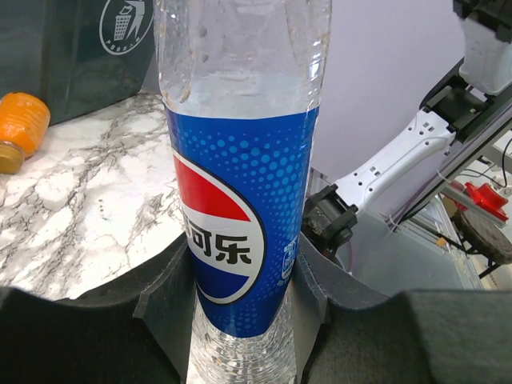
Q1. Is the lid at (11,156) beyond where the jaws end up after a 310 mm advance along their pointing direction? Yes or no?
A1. No.

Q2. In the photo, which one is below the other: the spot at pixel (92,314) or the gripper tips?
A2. The spot at pixel (92,314) appears below the gripper tips in the photo.

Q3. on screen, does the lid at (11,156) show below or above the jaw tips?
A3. In the 2D image, the lid at (11,156) is above the jaw tips.

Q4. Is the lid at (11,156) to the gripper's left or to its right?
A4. For the lid at (11,156), it's left.

